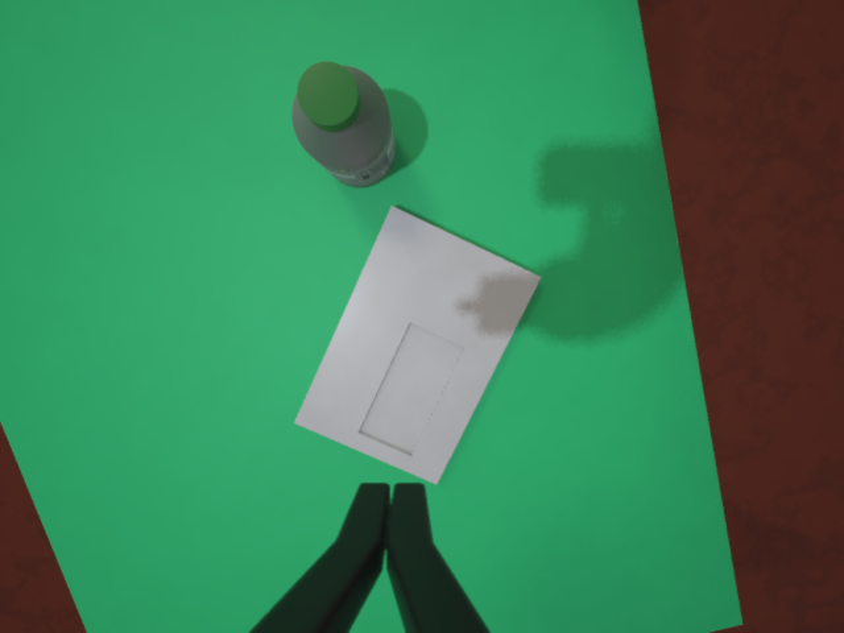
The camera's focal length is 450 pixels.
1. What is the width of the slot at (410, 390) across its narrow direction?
5 centimeters.
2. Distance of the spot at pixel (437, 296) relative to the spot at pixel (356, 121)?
15 centimeters.
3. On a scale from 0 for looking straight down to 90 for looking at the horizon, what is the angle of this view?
8°.
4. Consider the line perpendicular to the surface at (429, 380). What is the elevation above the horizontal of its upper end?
90°.
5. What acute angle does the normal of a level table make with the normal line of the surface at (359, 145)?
59°.
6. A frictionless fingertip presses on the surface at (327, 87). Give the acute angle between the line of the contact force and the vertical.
0°.
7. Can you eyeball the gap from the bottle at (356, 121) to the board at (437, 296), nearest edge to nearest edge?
2 centimeters.
